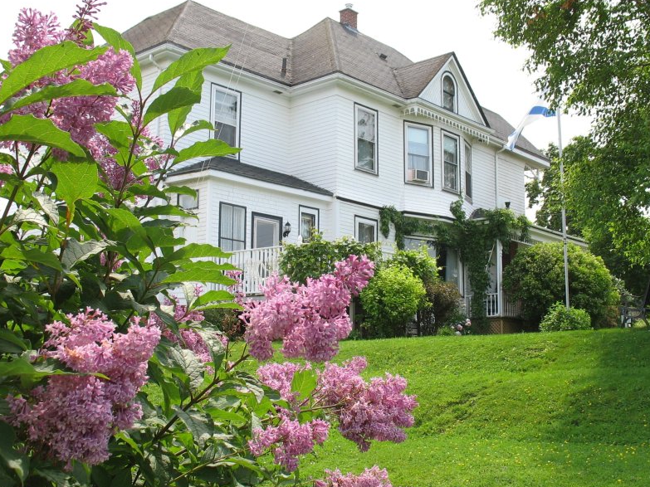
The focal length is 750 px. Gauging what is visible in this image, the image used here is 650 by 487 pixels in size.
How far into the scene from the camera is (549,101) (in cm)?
1519

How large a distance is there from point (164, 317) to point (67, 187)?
403 mm

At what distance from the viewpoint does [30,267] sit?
2055 millimetres

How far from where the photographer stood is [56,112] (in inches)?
81.2

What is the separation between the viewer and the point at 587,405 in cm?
1014

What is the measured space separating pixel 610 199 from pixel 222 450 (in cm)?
1296

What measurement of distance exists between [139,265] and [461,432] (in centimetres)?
866

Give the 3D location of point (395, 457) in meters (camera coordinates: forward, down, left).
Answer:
(9.09, 2.60, -0.86)

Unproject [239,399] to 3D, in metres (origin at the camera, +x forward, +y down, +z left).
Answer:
(2.34, 0.49, 0.27)

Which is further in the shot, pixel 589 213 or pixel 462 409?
pixel 589 213

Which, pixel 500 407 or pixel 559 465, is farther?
pixel 500 407

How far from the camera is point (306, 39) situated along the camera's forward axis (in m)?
25.6

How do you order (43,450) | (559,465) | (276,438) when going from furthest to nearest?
(559,465) > (276,438) > (43,450)

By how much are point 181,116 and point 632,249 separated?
15.2 meters

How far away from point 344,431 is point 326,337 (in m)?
0.54

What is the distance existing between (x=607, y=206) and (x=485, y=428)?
5.88 m

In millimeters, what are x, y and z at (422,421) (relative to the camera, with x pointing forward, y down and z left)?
(10599, 2524, -1374)

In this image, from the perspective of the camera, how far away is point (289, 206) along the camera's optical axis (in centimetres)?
2085

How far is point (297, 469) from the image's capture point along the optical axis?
2.83 m

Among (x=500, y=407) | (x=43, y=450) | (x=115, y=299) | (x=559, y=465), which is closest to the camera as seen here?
(x=43, y=450)

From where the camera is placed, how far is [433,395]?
11363 mm

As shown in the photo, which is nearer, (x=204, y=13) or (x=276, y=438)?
(x=276, y=438)

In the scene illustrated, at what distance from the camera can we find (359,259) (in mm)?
2572
